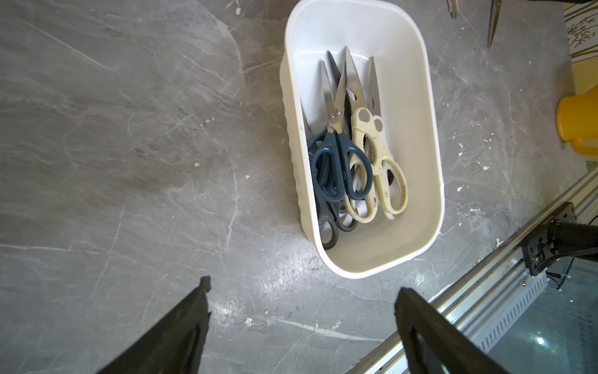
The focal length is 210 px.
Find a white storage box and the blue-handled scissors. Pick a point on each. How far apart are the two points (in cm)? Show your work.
White storage box: at (372, 26), depth ≈ 23.0 cm
Blue-handled scissors: at (337, 147), depth ≈ 22.5 cm
Difference in the image plane ≈ 13.1 cm
Depth difference = 23.0 - 22.5 = 0.5 cm
Total distance = √(difference in the image plane² + depth difference²) = √(13.1² + 0.5²) = 13.1 cm
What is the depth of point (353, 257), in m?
0.219
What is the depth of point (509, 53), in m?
0.399
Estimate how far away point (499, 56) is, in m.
0.387
